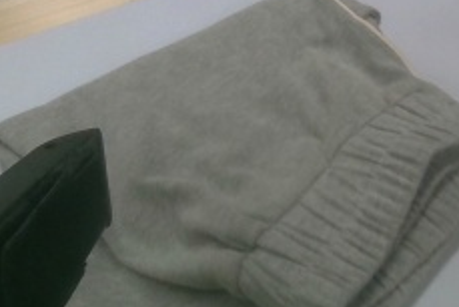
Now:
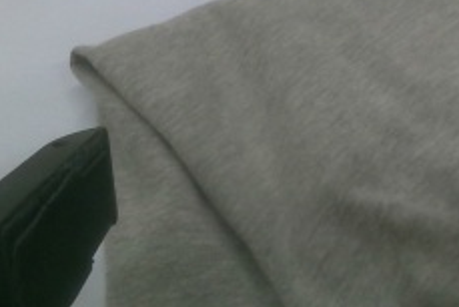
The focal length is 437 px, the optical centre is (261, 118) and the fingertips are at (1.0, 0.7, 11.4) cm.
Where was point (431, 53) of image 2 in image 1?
[211, 97]
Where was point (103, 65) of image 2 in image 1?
[0, 133]
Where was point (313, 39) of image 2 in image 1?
[136, 99]
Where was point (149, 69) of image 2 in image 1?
[31, 132]
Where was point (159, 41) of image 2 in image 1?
[38, 115]
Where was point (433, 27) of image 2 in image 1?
[216, 81]
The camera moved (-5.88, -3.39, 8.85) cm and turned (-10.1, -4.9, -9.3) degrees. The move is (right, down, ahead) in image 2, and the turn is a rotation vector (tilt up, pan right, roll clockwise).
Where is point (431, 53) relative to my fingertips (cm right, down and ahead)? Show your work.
In image 1: (211, 97)
Lens distortion: small
Corrected for the turn = (211, 97) rotated by (10.1, 4.9, 9.3) degrees = (258, 14)
Disparity in x = 258 - 431 = -173 px
Pixels from centre = 258 - 261 = -3 px
Depth = (focal length * move right - pixels from centre * move ahead) / disparity = (437 * (-5.88) - (-3) * 8.85) / (-173) = (-2569.56 - (-26.55)) / (-173) = -2543.01 / (-173) = 14.7 cm
Right of the camera = (x - centre x) * depth / focal length = (431 - 261) * 14.7 / 437 = 5.7 cm
Down from the camera = (y - centre y) * depth / focal length = (53 - 118) * 14.7 / 437 = -2.2 cm
From the fingertips = (right, down, depth) - fingertips = (5.7, -2.2, 14.7) - (1.0, 0.7, 11.4) = (4.7, -2.9, 3.3) cm
If I closed now, would that point be between the fingertips? no
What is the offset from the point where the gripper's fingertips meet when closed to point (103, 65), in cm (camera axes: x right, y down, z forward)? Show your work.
In image 1: (0, 133)
Lens distortion: small
Corrected for the turn = (0, 133) rotated by (10.1, 4.9, 9.3) degrees = (51, 18)
Disparity in x = 51 - 103 = -52 px
Pixels from centre = 51 - 261 = -210 px
Depth = (focal length * move right - pixels from centre * move ahead) / disparity = (437 * (-5.88) - (-210) * 8.85) / (-52) = (-2569.56 - (-1858.5)) / (-52) = -711.06 / (-52) = 13.7 cm
Right of the camera = (x - centre x) * depth / focal length = (103 - 261) * 13.7 / 437 = -5.0 cm
Down from the camera = (y - centre y) * depth / focal length = (65 - 118) * 13.7 / 437 = -1.7 cm
From the fingertips = (right, down, depth) - fingertips = (-5.0, -1.7, 13.7) - (1.0, 0.7, 11.4) = (-6.0, -2.4, 2.3) cm
If I closed now, would that point be between the fingertips? no
